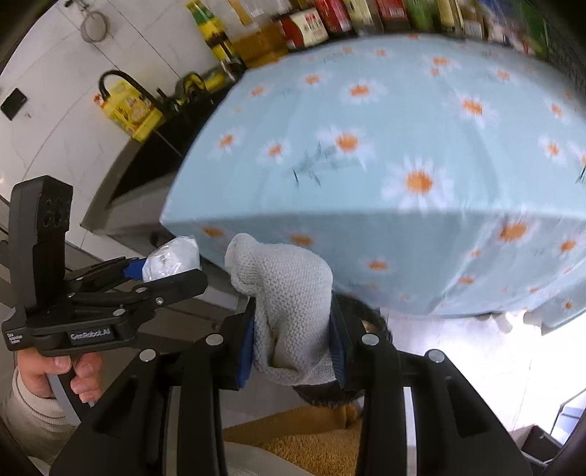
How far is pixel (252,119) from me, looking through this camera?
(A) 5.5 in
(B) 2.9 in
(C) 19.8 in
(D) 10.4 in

(D) 10.4 in

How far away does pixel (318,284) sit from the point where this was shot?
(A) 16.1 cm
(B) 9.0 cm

(B) 9.0 cm

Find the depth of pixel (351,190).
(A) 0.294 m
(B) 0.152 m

(B) 0.152 m

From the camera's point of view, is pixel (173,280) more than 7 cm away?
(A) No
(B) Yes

(B) Yes

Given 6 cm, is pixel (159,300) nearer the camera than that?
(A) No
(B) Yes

(A) No

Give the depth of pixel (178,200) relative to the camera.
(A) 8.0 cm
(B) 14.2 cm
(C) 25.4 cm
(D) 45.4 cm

(C) 25.4 cm

